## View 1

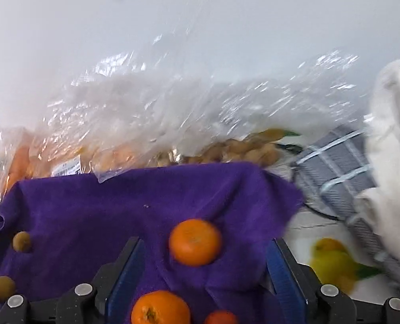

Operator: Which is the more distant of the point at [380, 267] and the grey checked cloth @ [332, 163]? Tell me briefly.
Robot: the grey checked cloth @ [332, 163]
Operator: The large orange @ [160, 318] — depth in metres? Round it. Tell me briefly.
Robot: Roughly 0.13 m from the viewpoint.
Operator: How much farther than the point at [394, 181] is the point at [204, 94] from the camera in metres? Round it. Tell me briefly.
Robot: 0.08 m farther.
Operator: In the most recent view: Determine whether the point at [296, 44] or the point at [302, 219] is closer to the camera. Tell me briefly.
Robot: Going with the point at [302, 219].
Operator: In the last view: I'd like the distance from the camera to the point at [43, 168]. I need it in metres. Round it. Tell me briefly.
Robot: 0.29 m, roughly.
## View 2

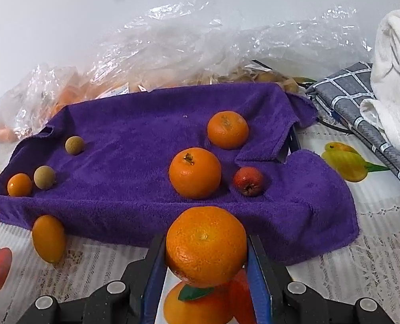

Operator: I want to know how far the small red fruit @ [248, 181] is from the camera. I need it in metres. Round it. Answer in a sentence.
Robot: That's 0.18 m.
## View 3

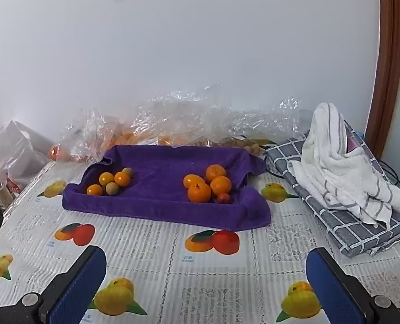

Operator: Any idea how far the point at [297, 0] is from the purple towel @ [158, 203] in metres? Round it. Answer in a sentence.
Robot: They're about 0.56 m apart.
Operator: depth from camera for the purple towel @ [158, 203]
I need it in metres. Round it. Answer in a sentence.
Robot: The depth is 0.40 m.
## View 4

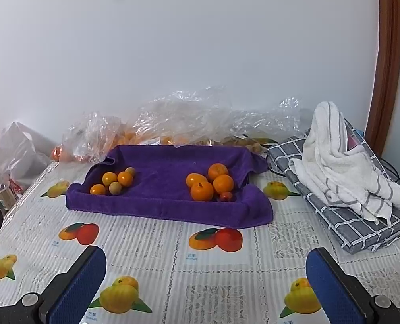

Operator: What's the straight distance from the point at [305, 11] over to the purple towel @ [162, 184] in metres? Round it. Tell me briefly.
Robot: 0.54 m or so.
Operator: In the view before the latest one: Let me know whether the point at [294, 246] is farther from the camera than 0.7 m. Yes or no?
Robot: No.
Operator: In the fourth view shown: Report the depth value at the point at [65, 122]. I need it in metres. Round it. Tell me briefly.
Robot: Approximately 0.71 m.
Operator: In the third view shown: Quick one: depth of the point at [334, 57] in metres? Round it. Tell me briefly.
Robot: 0.53 m from the camera.
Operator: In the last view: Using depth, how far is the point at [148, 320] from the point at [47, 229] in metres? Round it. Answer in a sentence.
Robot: It comes to 0.29 m.
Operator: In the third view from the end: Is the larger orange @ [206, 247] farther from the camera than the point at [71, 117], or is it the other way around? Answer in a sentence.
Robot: That would be the point at [71, 117].
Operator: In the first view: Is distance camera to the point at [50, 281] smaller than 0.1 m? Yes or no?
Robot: No.
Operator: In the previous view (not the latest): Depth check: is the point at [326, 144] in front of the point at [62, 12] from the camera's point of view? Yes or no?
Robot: Yes.
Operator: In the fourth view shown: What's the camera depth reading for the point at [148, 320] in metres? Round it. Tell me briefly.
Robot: Maybe 0.25 m.
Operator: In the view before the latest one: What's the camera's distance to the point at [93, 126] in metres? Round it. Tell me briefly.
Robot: Roughly 0.61 m.
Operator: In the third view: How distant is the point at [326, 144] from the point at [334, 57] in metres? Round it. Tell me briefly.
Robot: About 0.29 m apart.
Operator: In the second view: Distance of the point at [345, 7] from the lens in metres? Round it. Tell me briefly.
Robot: Approximately 0.25 m.
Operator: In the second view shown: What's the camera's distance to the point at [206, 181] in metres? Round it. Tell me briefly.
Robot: About 0.18 m.
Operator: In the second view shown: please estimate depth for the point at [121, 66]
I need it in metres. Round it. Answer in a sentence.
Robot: That's 0.36 m.
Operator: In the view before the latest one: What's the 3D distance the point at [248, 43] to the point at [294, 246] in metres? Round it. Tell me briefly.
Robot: roughly 0.47 m
